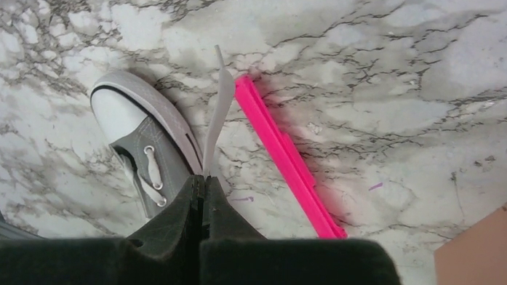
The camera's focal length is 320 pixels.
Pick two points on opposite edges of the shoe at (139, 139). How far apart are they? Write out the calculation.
True span ≈ 7.5 cm
Edge pixels: (114, 153), (182, 117)
Apparent span = √((182 - 114)² + (153 - 117)²) = 77 px
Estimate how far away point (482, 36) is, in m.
0.177
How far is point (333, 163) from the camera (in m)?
0.253
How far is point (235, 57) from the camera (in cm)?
25.2
